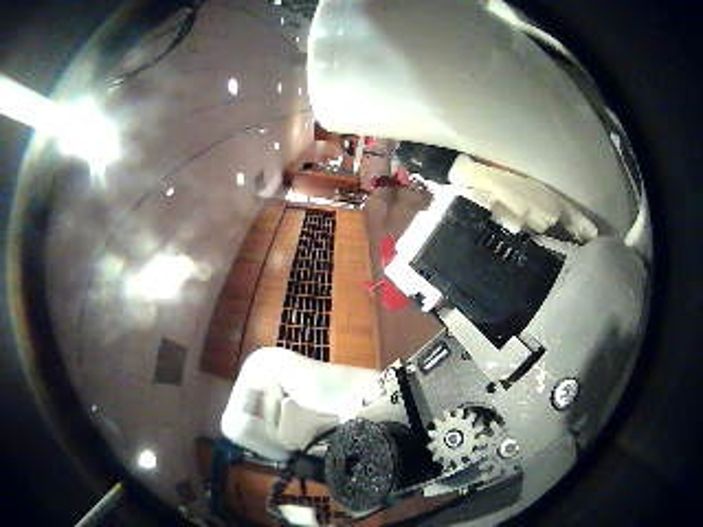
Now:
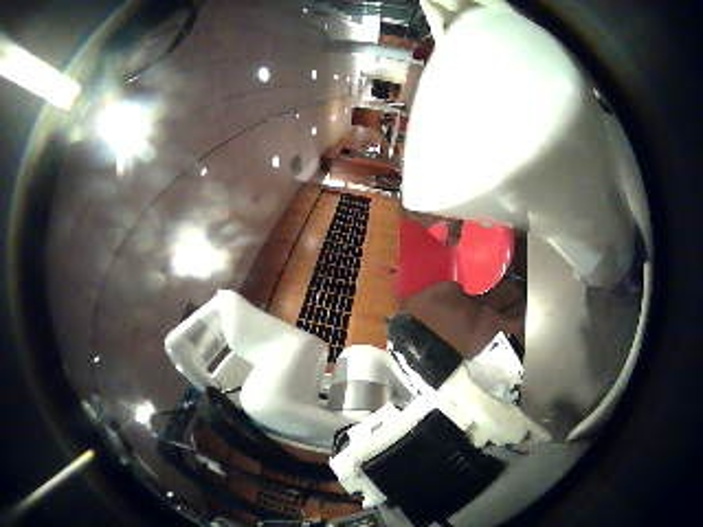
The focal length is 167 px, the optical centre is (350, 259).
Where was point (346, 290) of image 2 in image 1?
[322, 307]
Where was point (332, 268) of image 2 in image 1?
[305, 286]
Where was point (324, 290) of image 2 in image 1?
[299, 309]
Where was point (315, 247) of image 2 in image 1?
[284, 264]
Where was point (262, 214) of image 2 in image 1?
[229, 232]
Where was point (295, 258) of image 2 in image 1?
[265, 277]
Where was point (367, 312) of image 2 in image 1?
[347, 327]
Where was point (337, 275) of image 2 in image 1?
[310, 292]
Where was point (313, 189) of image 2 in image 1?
[276, 206]
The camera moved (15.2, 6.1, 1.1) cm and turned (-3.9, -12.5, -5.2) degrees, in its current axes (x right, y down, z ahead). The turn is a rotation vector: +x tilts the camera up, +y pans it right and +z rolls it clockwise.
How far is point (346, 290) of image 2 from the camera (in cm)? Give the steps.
In image 1: (322, 307)
Lens distortion: small
Without the rotation = (322, 307) rotated by (3.9, 12.5, 5.2) degrees = (355, 293)
Parallax in x = 355 - 346 = 9 px, too small to triangulate
Depth by eye ≈ 303.2 cm
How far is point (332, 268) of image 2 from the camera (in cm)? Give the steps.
In image 1: (305, 286)
Lens distortion: small
Without the rotation = (305, 286) rotated by (3.9, 12.5, 5.2) degrees = (341, 271)
Parallax in x = 341 - 332 = 9 px, too small to triangulate
Depth by eye ≈ 325.2 cm
